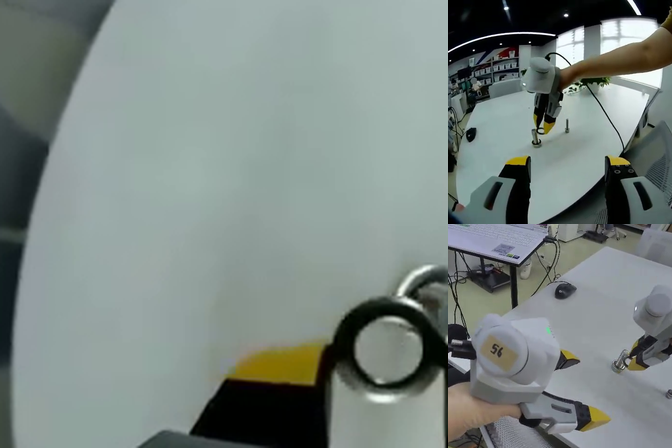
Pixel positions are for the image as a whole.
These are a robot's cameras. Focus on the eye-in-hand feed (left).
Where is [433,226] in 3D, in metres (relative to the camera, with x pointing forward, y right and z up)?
(0.187, 0.103, -0.003)

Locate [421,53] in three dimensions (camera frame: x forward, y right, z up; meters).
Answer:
(0.195, 0.106, 0.095)

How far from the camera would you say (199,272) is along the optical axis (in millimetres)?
217

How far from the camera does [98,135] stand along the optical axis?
24.3 centimetres

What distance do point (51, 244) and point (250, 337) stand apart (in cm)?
13.4

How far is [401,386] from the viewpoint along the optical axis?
11.8 centimetres

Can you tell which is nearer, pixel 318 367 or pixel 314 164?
pixel 318 367

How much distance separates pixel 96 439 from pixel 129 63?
231 mm

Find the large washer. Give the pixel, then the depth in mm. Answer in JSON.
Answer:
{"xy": [382, 345], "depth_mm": 189}

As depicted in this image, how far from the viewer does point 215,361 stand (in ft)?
0.694

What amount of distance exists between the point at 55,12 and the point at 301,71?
0.183m

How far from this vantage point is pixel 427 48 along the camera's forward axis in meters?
0.195

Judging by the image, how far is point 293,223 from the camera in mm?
206

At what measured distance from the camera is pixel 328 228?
7.92 inches

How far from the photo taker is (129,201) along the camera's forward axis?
0.232 meters

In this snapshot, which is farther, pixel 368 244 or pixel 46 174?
pixel 46 174

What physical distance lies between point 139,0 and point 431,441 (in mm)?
319

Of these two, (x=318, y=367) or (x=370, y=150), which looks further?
(x=370, y=150)
